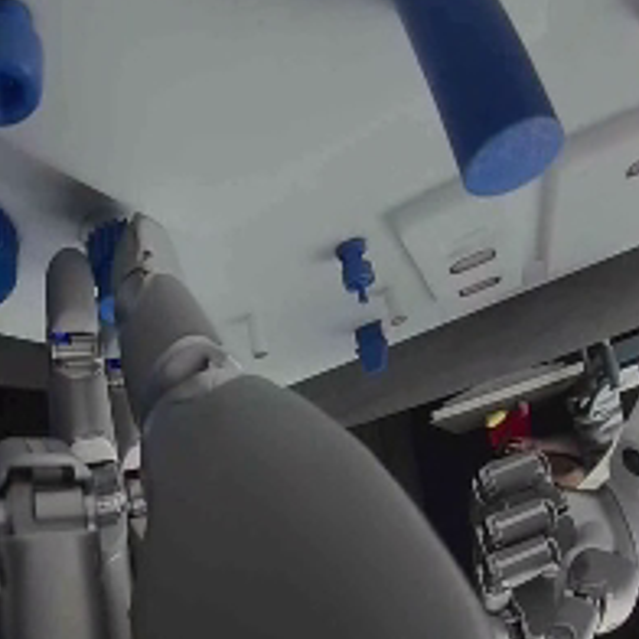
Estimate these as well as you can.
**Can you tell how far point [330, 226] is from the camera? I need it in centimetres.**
The depth is 15.7 centimetres.

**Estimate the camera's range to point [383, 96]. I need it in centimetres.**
The camera is 10.3 centimetres from point [383, 96].

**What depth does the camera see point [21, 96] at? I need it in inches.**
The depth is 2.3 inches.

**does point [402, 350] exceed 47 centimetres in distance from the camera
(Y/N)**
N.

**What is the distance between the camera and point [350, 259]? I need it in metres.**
The depth is 0.179 metres.

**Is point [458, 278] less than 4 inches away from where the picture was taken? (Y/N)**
N.

